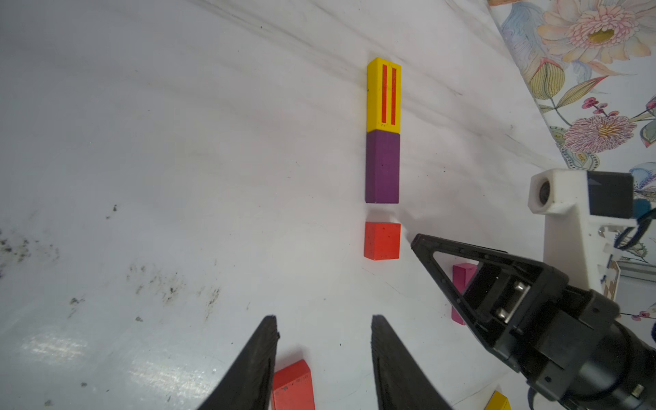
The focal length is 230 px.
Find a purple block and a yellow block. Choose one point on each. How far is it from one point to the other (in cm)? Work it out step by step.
Purple block: pixel (383, 141), depth ≈ 20.0 cm
Yellow block: pixel (383, 71), depth ≈ 19.9 cm
Difference across the image ≈ 5.6 cm
Depth difference = 20.0 − 19.9 = 0.1 cm
Total distance = √(difference across the image² + depth difference²) = √(5.6² + 0.1²) = 5.6 cm
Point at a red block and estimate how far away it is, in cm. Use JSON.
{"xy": [381, 232], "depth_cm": 19.7}
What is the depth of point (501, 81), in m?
0.311
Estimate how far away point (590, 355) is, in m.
0.128
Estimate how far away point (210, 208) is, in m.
0.151
